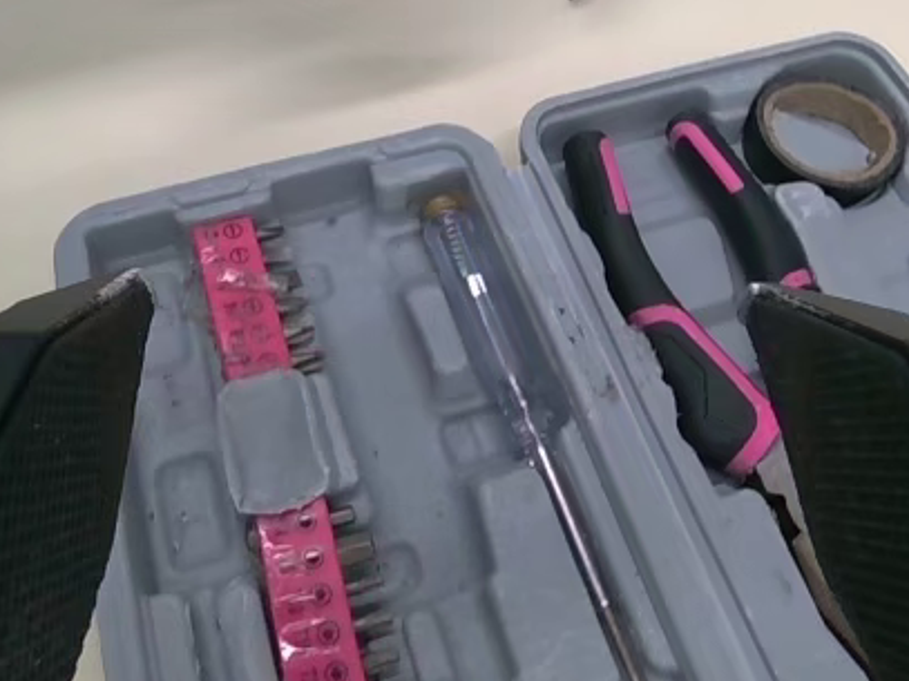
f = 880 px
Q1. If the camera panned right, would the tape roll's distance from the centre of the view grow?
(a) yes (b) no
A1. b

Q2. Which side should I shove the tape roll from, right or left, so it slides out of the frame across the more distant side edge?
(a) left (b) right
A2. b

